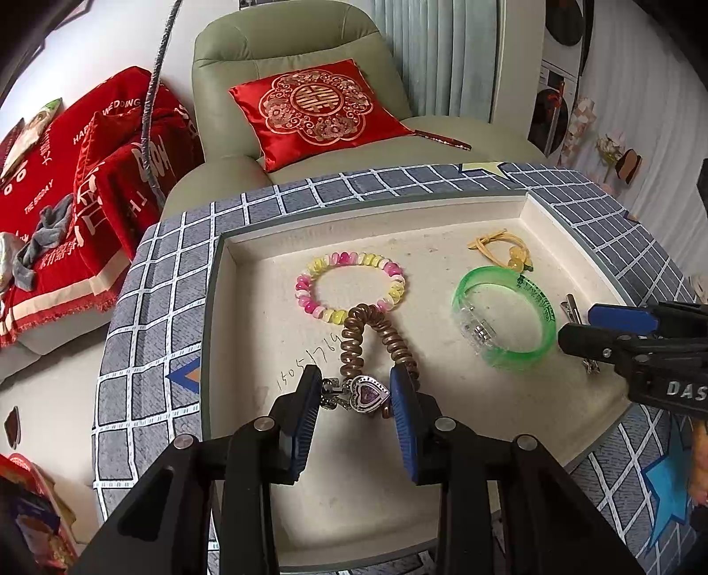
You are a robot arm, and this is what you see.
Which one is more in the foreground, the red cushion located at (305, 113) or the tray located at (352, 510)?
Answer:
Going with the tray.
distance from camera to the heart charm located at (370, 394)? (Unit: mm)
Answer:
Estimated at 130mm.
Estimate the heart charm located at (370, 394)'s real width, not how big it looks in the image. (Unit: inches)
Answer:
Probably around 0.8in.
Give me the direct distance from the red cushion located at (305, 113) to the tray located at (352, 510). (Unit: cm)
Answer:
Somewhere around 75.8cm.
